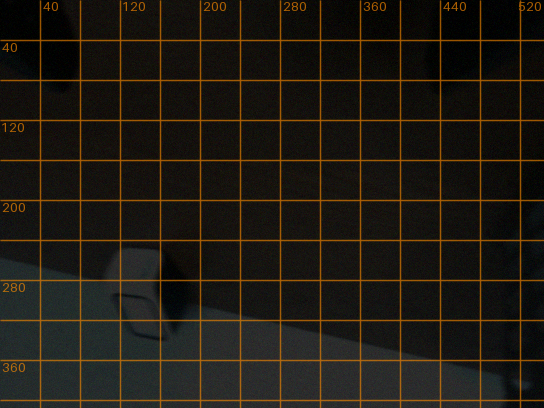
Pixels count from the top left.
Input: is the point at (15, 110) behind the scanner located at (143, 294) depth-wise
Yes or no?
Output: no
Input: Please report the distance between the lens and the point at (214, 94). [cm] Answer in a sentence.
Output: The point at (214, 94) appears at a camera distance of 28.5 centimetres.
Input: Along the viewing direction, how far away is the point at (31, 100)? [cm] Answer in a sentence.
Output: From the viewpoint of this photo, the point at (31, 100) is 34.2 centimetres away.
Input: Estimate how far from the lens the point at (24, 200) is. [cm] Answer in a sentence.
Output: The z-distance from the camera to the point at (24, 200) is 49.6 centimetres.
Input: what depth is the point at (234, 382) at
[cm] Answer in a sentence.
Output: The point at (234, 382) has a depth from the camera of 52.4 centimetres.
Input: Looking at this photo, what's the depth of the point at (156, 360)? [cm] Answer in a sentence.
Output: From the viewpoint of this photo, the point at (156, 360) is 54.9 centimetres away.
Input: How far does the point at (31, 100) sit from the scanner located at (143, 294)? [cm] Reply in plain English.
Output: Straight-line distance, the scanner located at (143, 294) to the point at (31, 100): 25.7 centimetres.
